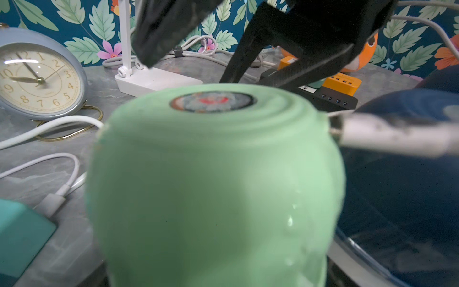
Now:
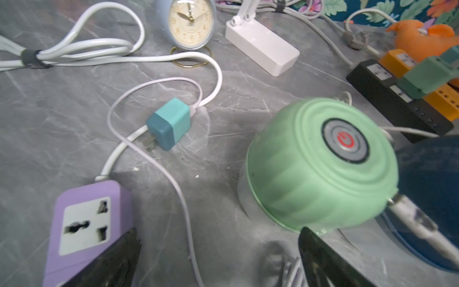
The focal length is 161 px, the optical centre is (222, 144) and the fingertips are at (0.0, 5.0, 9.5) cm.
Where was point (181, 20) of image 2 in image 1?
[24, 85]
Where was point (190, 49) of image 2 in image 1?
[57, 115]
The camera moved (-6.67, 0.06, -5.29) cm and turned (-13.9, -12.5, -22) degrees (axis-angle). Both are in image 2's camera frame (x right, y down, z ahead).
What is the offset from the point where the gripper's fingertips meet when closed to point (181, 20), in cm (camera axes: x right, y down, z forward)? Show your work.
In image 1: (24, 85)
Lens distortion: small
With the camera's turn undone = (24, 85) rotated by (13.9, 12.5, 22) degrees = (110, -10)
Shift in x = 110 - 181 = -71 px
Pixels from centre = 110 - 222 = -112 px
Depth = (focal length · move right - pixels from centre · move ahead) / shift = (161 · (-6.67) - (-112) · (-5.29)) / (-71) = (-1073.87 - 592.48) / (-71) = -1666.35 / (-71) = 23.5 cm
Right of the camera ≈ -5.8 cm
Down from the camera ≈ -17.1 cm
From the fingertips = (right, down, depth) - fingertips = (-5.8, -17.1, 23.5) - (0.0, 5.0, 9.5) = (-5.8, -22.1, 14.0) cm
Would closing now pinch that exact spot? no
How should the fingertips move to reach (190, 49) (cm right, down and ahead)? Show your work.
In image 1: (57, 115)
Lens distortion: small
With the camera's turn undone = (57, 115) rotated by (13.9, 12.5, 22) degrees = (130, 30)
Shift in x = 130 - 190 = -60 px
Pixels from centre = 130 - 222 = -92 px
Depth = (focal length · move right - pixels from centre · move ahead) / shift = (161 · (-6.67) - (-92) · (-5.29)) / (-60) = (-1073.87 - 486.68) / (-60) = -1560.55 / (-60) = 26.0 cm
Right of the camera ≈ -5.1 cm
Down from the camera ≈ -14.5 cm
From the fingertips = (right, down, depth) - fingertips = (-5.1, -14.5, 26.0) - (0.0, 5.0, 9.5) = (-5.1, -19.5, 16.5) cm
Would closing now pinch that exact spot? no
